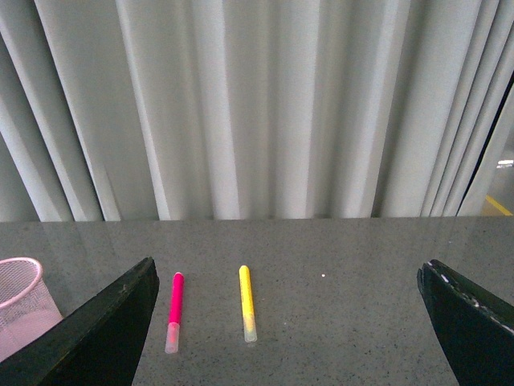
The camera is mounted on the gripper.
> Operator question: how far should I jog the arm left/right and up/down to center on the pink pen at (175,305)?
left by 124 mm / down by 285 mm
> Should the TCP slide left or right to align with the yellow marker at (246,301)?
left
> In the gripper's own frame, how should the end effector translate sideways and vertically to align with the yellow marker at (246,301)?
left by 24 mm / down by 286 mm
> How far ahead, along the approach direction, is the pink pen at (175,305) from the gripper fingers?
about 234 mm
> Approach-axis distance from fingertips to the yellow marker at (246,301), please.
about 243 mm
